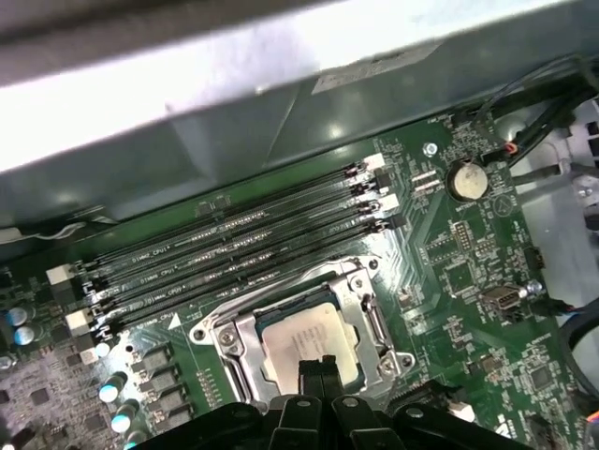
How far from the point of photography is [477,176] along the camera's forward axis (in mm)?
199

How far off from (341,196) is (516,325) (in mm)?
128

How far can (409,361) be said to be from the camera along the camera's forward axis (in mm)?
199

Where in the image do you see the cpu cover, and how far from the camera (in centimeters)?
(245, 332), 17.7 centimeters

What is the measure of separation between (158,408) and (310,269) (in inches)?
3.84

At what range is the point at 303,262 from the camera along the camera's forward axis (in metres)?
0.186

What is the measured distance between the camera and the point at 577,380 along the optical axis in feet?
0.692

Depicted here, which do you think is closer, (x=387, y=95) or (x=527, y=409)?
(x=387, y=95)

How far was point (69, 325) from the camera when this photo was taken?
152 mm

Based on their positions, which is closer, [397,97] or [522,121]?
[397,97]

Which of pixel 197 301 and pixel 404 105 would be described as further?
pixel 197 301

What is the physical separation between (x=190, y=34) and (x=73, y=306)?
0.504 ft

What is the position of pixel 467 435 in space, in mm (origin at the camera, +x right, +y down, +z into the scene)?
(42, 51, 91)

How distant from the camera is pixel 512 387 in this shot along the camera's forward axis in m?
0.210

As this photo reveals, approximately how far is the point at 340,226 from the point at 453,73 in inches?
3.52

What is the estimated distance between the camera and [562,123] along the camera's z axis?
0.755ft

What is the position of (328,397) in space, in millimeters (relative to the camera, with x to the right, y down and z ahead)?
(10, 55, 121)

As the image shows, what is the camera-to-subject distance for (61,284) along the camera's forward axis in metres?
0.154
